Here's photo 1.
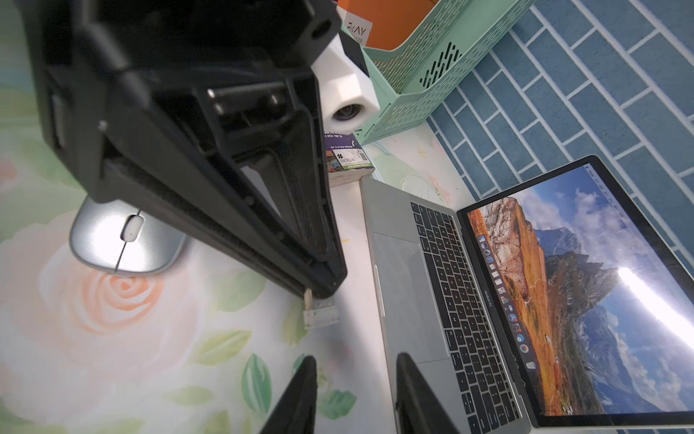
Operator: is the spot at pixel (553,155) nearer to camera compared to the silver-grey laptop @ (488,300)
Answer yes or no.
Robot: No
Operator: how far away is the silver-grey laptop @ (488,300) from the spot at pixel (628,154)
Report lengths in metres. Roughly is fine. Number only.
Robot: 0.33
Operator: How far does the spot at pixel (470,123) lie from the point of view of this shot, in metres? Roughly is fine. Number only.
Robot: 0.57
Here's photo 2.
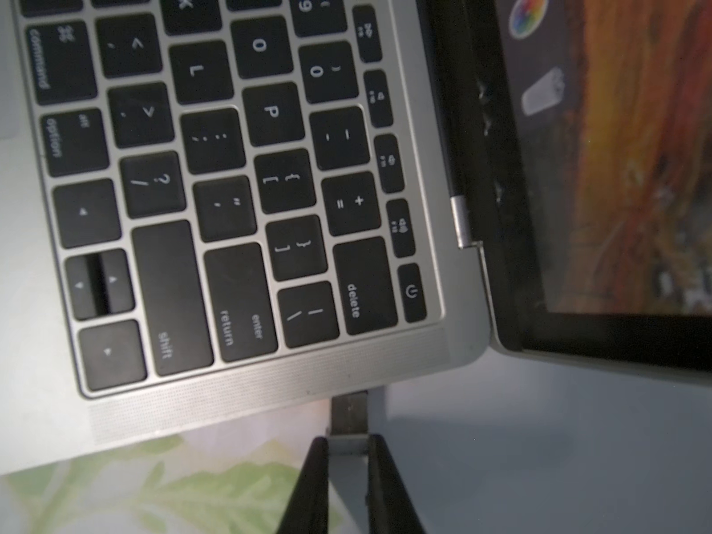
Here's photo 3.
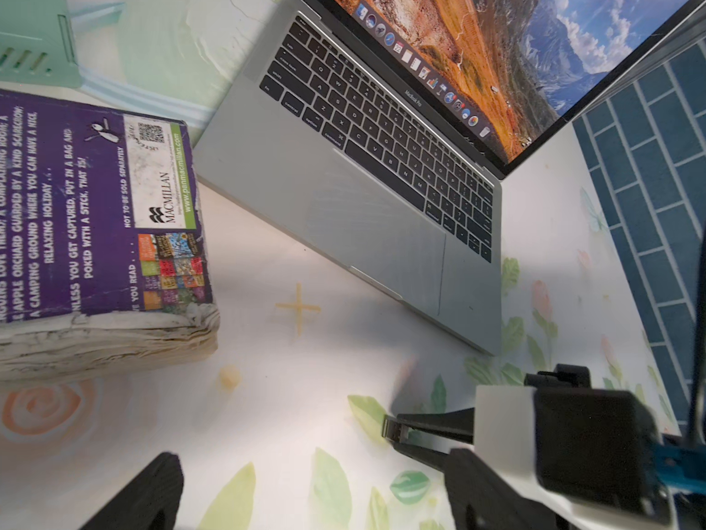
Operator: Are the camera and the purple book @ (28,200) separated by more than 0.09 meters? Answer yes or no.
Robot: Yes
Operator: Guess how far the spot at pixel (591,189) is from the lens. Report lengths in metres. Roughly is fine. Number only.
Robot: 0.63
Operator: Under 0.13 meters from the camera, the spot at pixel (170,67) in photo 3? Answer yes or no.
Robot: No
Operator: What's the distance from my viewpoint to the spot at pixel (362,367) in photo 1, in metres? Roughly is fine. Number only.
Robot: 0.23
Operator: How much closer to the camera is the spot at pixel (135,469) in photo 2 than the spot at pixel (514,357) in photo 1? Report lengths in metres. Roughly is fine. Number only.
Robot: 0.26
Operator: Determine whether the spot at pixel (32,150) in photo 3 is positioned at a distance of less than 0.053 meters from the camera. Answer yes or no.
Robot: No
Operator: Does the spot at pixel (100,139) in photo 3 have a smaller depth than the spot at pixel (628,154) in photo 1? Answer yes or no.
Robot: Yes
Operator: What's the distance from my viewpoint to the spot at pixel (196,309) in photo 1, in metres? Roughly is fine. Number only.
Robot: 0.18
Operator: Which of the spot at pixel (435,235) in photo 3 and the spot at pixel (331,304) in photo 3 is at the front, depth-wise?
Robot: spot at pixel (331,304) in photo 3
